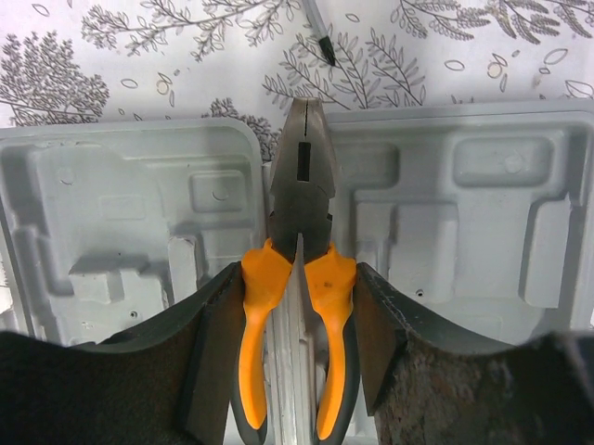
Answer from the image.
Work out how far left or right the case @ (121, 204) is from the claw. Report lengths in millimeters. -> 88 mm to the left or so.
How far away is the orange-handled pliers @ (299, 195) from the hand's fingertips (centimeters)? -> Estimated at 3.6 cm.
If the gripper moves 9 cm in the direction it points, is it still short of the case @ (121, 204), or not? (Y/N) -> N
